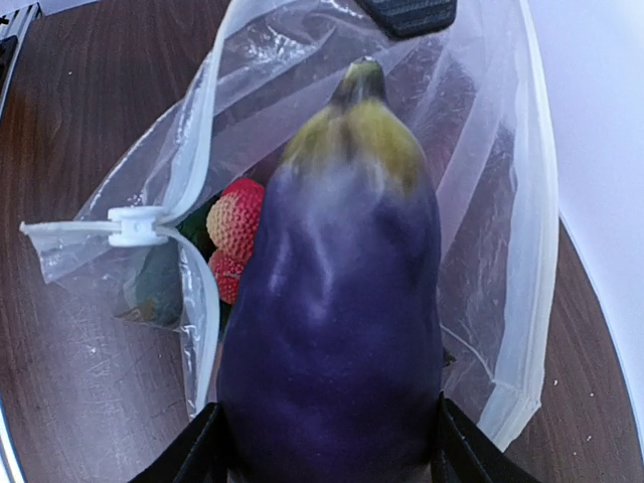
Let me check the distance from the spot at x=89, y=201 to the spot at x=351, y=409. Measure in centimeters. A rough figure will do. It comes to 31 centimeters.
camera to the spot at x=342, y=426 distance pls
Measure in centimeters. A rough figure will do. 7 centimeters or so.
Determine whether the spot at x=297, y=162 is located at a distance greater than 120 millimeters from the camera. no
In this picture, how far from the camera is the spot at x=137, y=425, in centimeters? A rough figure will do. The spot at x=137, y=425 sits about 21 centimeters away.
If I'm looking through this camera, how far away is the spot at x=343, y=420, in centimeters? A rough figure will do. It's about 7 centimeters away.
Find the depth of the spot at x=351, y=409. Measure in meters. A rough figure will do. Estimated at 0.07 meters.
